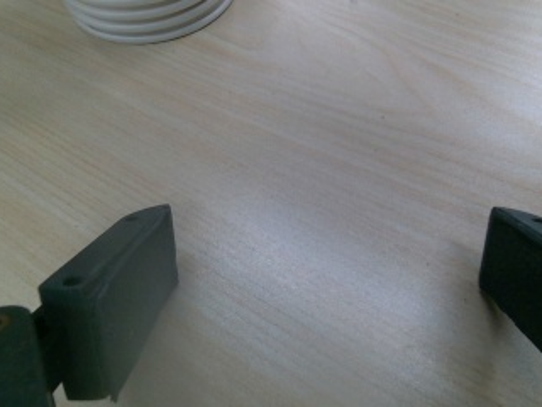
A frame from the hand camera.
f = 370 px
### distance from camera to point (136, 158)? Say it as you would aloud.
twelve centimetres

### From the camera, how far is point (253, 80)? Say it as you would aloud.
fourteen centimetres

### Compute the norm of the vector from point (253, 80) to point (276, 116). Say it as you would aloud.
two centimetres

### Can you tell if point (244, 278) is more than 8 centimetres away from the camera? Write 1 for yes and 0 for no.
1

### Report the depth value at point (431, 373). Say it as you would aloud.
nine centimetres

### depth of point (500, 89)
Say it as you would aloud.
thirteen centimetres

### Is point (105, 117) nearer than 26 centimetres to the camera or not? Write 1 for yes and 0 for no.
1

